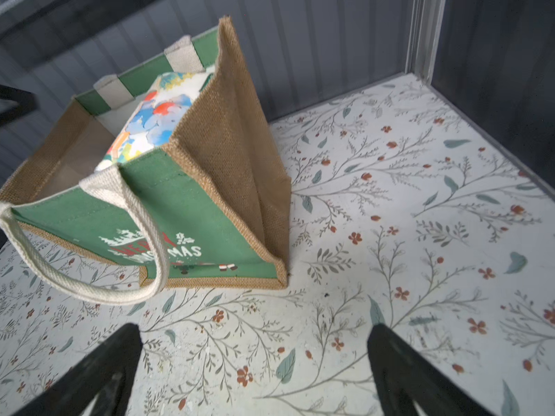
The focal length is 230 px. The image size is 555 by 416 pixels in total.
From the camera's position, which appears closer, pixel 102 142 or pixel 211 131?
pixel 211 131

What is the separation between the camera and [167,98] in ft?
0.72

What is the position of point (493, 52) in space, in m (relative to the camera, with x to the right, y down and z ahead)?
(0.319, -0.215, 0.374)

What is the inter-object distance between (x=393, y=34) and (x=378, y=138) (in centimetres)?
21.6

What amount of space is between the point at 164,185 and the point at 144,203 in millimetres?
30

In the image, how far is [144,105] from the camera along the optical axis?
0.22 metres

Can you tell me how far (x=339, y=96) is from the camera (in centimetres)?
52.9

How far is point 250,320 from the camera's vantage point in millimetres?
297

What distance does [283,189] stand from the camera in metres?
0.37

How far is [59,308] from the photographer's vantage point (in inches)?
15.51

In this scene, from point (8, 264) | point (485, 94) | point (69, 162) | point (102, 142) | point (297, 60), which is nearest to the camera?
point (69, 162)

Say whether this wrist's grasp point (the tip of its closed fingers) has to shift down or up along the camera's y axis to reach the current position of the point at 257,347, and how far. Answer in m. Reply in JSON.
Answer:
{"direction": "down", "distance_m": 0.104}

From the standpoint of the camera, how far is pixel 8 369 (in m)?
0.35

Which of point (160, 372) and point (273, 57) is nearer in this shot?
point (160, 372)

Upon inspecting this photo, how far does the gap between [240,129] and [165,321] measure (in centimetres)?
27.9

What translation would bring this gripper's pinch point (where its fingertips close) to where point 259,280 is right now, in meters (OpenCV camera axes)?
(-0.018, 0.043, 0.223)

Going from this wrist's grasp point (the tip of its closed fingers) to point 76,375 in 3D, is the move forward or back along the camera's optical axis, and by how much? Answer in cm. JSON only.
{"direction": "back", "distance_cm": 3.3}

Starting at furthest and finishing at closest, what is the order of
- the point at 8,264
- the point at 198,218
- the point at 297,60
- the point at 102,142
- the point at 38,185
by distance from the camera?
the point at 8,264 > the point at 297,60 > the point at 102,142 > the point at 38,185 > the point at 198,218

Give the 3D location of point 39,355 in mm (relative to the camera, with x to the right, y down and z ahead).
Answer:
(-387, 225, 347)

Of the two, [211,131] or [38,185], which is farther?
[38,185]

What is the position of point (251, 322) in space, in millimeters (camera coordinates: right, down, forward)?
(-34, 135, 296)

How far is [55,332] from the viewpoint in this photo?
1.198 feet

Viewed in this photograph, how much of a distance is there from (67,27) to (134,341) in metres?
0.58

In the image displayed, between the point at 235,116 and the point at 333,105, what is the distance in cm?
36.9

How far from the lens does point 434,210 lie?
0.32 meters

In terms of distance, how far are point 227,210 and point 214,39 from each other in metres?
0.18

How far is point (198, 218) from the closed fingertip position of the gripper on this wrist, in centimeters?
13.8
